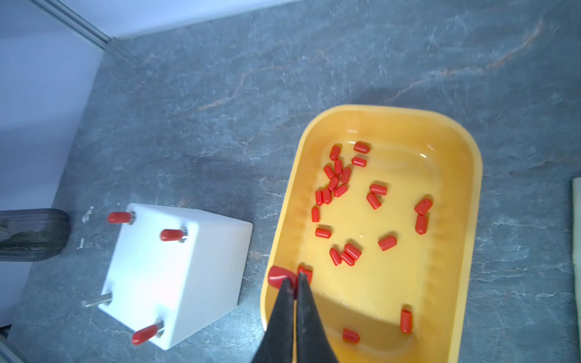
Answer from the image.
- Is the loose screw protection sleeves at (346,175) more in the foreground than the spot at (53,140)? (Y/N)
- Y
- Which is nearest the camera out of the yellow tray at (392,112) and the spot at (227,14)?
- the yellow tray at (392,112)
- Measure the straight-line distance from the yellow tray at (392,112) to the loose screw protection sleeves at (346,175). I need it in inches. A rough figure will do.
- 3 inches
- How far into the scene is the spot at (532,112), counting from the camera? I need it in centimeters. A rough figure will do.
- 22 centimeters
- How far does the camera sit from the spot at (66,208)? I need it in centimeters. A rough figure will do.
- 47 centimeters
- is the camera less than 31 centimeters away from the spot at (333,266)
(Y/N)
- Y
